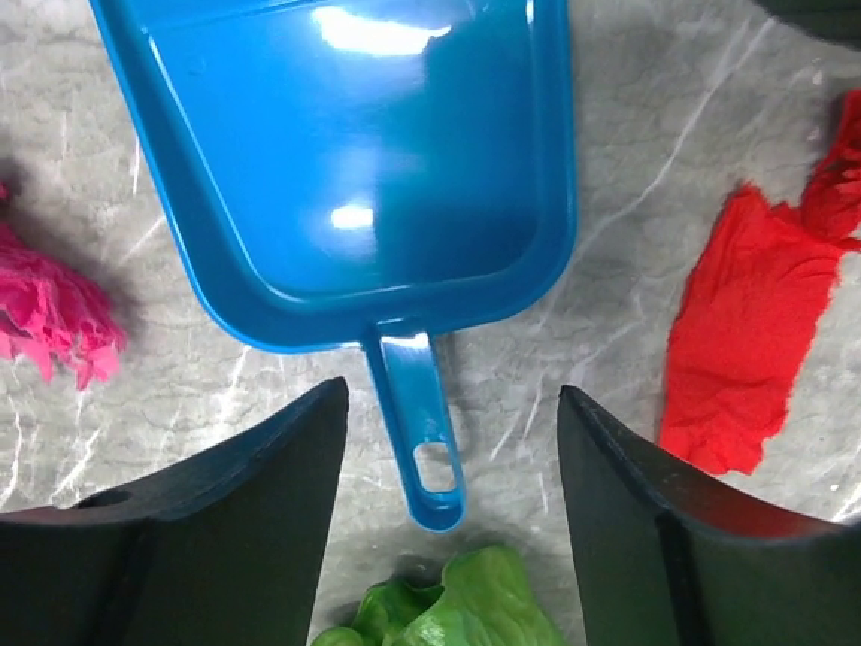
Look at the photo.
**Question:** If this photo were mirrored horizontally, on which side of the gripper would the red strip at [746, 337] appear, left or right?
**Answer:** left

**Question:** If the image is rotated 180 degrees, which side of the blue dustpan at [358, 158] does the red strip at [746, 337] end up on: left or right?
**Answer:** left

